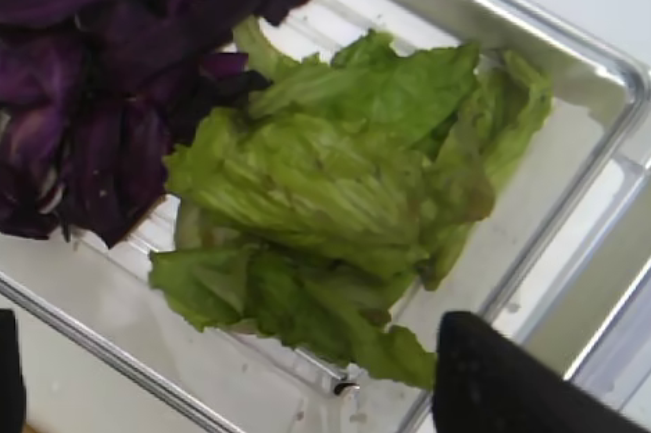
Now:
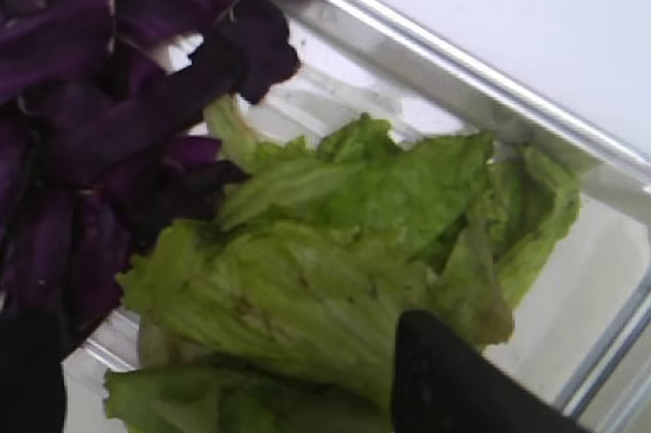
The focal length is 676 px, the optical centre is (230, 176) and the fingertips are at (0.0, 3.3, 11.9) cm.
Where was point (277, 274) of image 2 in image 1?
[296, 158]
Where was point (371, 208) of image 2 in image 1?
[375, 106]
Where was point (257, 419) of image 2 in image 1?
[280, 278]
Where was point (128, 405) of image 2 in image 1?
[169, 276]
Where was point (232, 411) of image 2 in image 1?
[258, 273]
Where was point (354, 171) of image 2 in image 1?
[362, 73]
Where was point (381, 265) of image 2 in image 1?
[383, 152]
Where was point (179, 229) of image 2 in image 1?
[215, 117]
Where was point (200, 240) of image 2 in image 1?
[233, 126]
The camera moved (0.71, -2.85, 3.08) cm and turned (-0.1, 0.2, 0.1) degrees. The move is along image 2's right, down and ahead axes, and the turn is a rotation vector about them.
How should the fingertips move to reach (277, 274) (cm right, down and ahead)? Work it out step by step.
In image 1: (296, 158)
Lens distortion: small
Without the rotation = (296, 158) rotated by (0.1, -0.2, -0.1) degrees = (294, 157)
Disparity in y = 157 - 274 = -117 px
Pixels from centre = 157 - 176 = -19 px
Depth = (focal length × move down - pixels from centre × move ahead) / disparity = (676 × (-2.85) - (-19) × 3.08) / (-117) = (-1926.6 - (-58.52)) / (-117) = -1868.08 / (-117) = 16.0 cm
Right of the camera = (x - centre x) × depth / focal length = (277 - 230) × 16.0 / 676 = 1.1 cm
Down from the camera = (y - centre y) × depth / focal length = (274 - 176) × 16.0 / 676 = 2.3 cm
Offset = (right, down, depth) - fingertips = (1.1, 2.3, 16.0) - (0.0, 3.3, 11.9) = (1.1, -1.0, 4.1) cm
Between the fingers? no
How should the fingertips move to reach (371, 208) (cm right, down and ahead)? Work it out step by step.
In image 1: (375, 106)
Lens distortion: small
Without the rotation = (375, 106) rotated by (0.1, -0.2, -0.1) degrees = (372, 105)
Disparity in y = 105 - 208 = -103 px
Pixels from centre = 105 - 176 = -71 px
Depth = (focal length × move down - pixels from centre × move ahead) / disparity = (676 × (-2.85) - (-71) × 3.08) / (-103) = (-1926.6 - (-218.68)) / (-103) = -1707.92 / (-103) = 16.6 cm
Right of the camera = (x - centre x) × depth / focal length = (371 - 230) × 16.6 / 676 = 3.5 cm
Down from the camera = (y - centre y) × depth / focal length = (208 - 176) × 16.6 / 676 = 0.8 cm
Offset = (right, down, depth) - fingertips = (3.5, 0.8, 16.6) - (0.0, 3.3, 11.9) = (3.5, -2.5, 4.7) cm
Between the fingers? no
